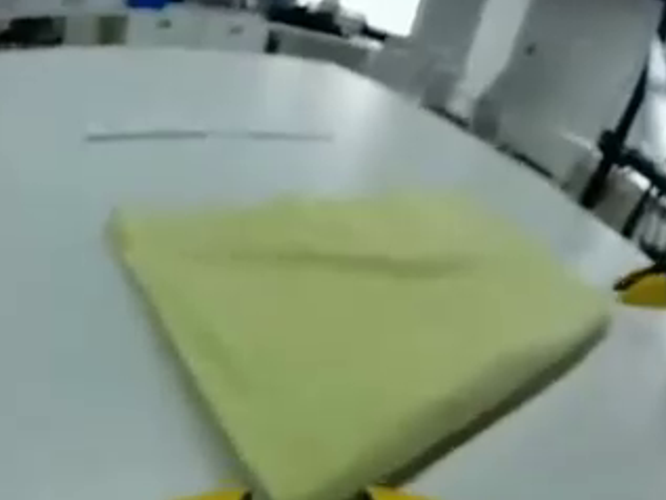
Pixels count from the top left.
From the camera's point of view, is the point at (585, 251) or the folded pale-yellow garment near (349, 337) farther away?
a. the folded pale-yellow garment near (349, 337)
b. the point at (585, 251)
b
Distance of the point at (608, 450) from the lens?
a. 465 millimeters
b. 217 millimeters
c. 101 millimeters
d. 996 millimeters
b
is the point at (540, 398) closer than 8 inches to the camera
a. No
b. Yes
a
